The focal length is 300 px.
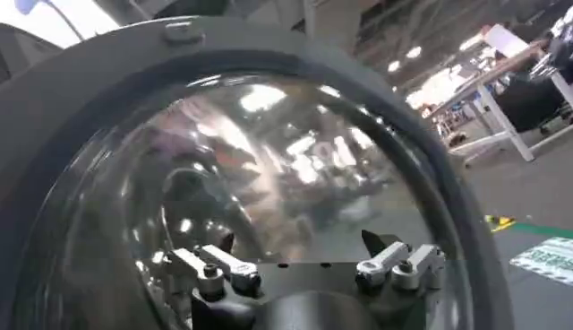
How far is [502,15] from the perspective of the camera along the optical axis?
19.270 ft

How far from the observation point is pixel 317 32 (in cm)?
508.9

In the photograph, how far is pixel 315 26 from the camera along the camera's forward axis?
490.0 cm

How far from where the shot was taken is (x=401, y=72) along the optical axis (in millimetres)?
7341

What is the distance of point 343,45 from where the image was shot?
580.0 centimetres

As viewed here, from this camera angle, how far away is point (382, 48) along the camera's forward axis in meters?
7.416

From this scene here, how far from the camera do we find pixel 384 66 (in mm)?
7557

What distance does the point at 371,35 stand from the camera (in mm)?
6740

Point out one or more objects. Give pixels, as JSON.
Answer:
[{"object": "domed glass pane", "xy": [269, 189]}]

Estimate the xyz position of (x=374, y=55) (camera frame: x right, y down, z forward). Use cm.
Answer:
(220.9, -286.9, 744.8)
